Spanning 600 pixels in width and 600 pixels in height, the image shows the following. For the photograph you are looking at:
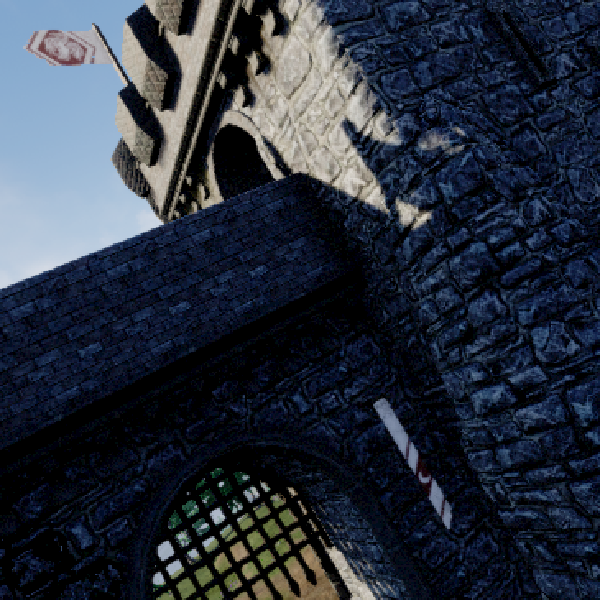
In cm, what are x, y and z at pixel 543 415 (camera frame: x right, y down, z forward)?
(387, 191, 880)

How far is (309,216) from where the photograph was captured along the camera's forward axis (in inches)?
473

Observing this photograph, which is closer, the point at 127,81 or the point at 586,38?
the point at 586,38

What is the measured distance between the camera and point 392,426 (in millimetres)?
10372

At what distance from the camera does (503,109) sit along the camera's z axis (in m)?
11.1

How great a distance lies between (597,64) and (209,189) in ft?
31.9

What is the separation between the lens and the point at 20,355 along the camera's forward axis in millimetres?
8556

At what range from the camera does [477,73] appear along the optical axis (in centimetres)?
1121

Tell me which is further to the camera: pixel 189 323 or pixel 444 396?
pixel 444 396

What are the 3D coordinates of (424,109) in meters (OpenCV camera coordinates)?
(2.15, -3.31, 10.25)

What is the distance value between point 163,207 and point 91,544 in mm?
12288

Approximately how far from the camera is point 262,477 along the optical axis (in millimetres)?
12813

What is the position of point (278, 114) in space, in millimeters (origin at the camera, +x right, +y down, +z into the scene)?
(-549, -3979, 12211)

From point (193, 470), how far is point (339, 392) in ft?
12.0

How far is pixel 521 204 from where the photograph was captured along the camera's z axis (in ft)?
31.2

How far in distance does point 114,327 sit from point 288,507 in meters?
6.63

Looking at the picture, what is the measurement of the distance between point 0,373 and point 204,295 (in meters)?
3.97

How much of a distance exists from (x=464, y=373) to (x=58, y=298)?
295 inches

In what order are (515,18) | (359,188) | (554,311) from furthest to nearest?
(515,18) → (359,188) → (554,311)

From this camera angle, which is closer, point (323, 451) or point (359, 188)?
point (323, 451)

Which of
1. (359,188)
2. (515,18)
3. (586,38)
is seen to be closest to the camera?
(359,188)

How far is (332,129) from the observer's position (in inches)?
435

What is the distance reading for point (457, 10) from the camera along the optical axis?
38.2 feet
